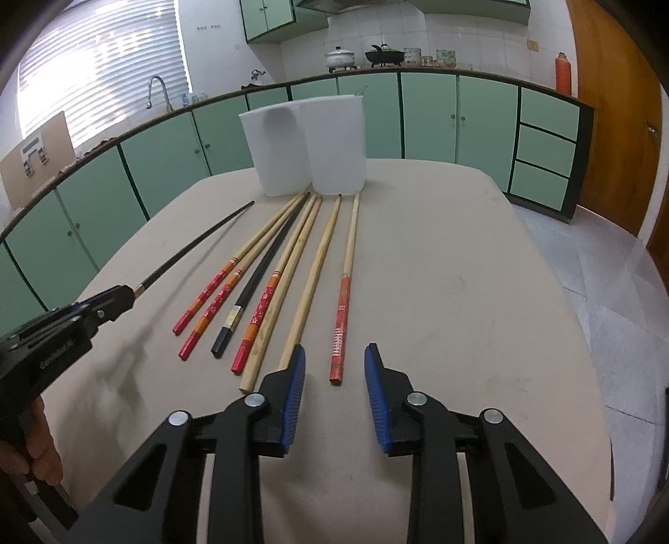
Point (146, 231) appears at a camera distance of 335 mm.
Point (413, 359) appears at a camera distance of 134 mm.
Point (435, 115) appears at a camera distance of 1209 mm.
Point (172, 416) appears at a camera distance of 63 mm.
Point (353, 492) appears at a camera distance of 86 mm.
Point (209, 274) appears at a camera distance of 217 mm.
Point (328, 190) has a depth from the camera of 301 mm.
